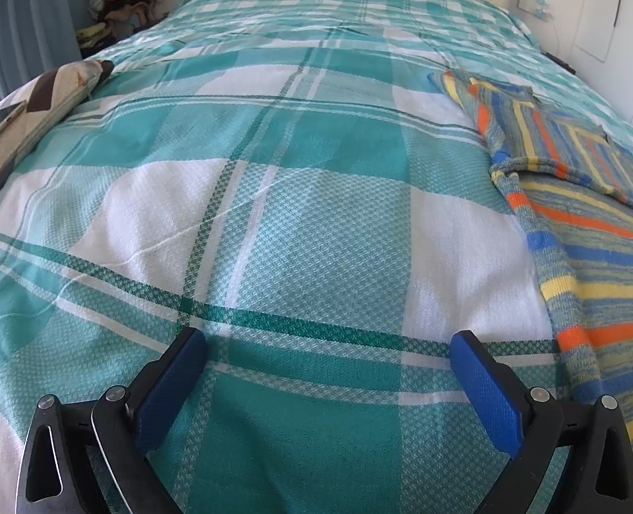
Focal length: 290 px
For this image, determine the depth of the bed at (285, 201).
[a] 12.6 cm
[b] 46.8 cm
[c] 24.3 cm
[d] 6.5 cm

a

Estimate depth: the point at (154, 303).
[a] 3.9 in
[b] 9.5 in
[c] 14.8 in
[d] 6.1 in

a

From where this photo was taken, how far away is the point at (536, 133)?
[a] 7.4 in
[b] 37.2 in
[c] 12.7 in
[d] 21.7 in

a

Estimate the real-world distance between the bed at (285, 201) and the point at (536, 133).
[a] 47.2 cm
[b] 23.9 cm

b

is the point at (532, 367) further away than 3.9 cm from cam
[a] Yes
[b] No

a

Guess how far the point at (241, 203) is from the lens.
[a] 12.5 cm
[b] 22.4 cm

a

